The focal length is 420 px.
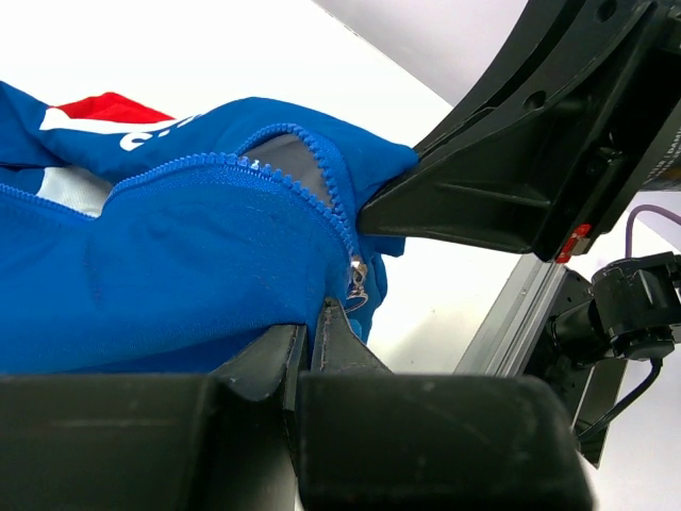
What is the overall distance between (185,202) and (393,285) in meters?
0.33

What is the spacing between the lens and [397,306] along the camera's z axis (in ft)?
1.44

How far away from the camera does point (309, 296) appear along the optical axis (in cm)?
12.7

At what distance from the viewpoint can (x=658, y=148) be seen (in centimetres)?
14.7

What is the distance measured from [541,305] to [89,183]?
0.49 metres

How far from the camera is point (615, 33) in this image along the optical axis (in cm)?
13.0

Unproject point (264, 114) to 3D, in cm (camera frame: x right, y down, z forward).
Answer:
(-4.0, -8.5, 24.6)

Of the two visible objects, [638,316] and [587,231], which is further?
[638,316]

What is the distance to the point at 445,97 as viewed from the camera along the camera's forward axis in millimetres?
674

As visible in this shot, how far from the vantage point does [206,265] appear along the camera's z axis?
13.2 cm

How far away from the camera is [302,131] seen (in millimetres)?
160

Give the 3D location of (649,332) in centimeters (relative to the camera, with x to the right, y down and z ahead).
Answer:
(27.5, 6.3, 35.8)

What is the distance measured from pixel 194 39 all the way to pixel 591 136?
52.6 centimetres

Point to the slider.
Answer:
[356,285]

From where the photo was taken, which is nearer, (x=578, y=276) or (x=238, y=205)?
(x=238, y=205)

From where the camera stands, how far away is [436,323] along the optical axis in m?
0.45

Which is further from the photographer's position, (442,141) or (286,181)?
(442,141)

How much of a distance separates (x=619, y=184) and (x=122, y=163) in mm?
323
